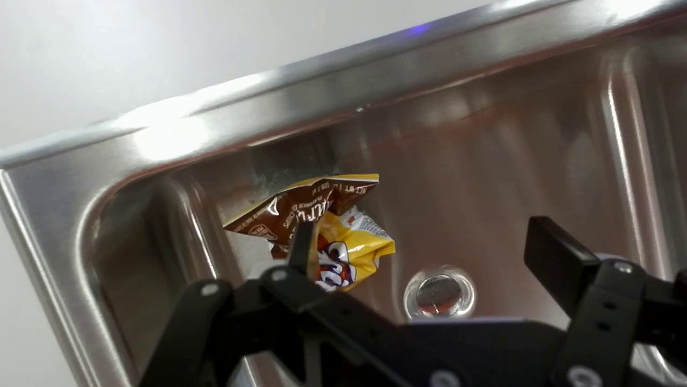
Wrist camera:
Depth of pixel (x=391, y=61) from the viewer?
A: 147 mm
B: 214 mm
B
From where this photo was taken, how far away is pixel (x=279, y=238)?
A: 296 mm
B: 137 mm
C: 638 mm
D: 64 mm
A
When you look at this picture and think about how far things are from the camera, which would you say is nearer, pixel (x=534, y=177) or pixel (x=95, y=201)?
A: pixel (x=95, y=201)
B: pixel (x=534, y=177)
A
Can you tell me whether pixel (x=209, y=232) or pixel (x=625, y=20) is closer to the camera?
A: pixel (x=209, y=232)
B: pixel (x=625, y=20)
B
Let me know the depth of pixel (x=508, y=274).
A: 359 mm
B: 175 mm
A
